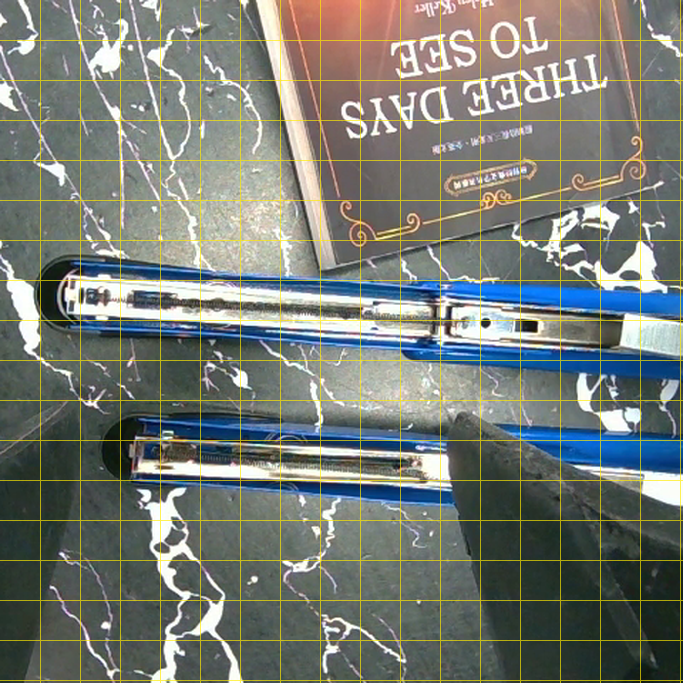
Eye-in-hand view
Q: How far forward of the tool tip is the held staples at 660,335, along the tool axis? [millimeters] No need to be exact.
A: Approx. 60 millimeters
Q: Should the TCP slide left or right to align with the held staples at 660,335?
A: Right
